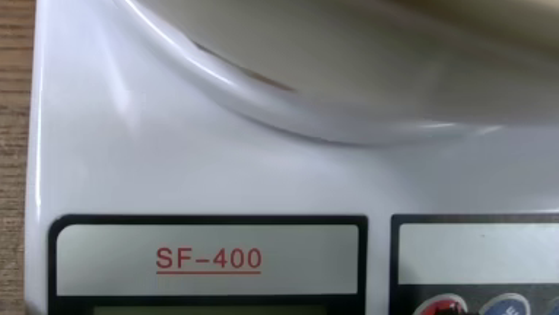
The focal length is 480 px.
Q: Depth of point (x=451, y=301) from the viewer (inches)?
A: 4.2 inches
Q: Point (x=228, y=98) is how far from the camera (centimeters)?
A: 10.0 centimeters
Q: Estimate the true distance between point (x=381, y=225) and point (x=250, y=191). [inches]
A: 1.2 inches
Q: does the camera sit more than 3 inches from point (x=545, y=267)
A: Yes
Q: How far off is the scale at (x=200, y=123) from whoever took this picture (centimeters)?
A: 10.1 centimeters
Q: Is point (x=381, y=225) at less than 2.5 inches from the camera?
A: No
